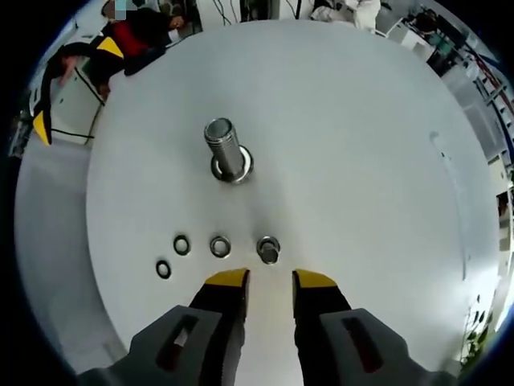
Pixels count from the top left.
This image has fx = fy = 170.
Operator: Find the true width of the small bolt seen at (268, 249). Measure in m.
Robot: Approximately 0.019 metres
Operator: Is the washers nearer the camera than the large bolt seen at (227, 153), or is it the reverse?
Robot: The large bolt
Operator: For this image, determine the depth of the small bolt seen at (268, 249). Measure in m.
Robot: Approximately 0.137 metres
